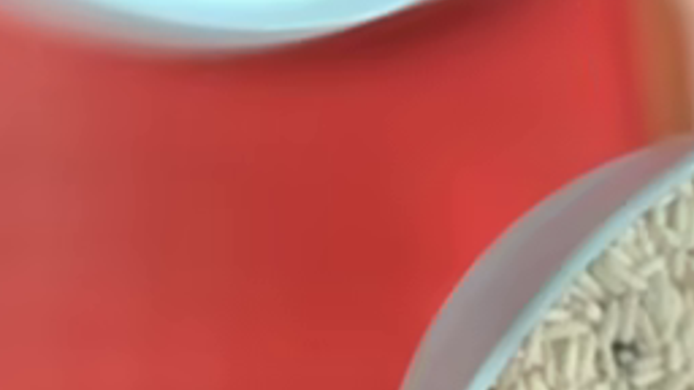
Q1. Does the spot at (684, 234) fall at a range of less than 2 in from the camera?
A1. Nope.

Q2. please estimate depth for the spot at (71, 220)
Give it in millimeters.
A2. The spot at (71, 220) sits about 188 mm away.

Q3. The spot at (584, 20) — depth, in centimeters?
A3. 19.9 cm or so.

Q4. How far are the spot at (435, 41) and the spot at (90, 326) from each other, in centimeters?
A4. I get 9.7 cm.

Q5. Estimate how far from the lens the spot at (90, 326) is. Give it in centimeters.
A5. It's 18.9 cm away.

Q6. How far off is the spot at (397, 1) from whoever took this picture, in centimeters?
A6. That's 18.9 cm.

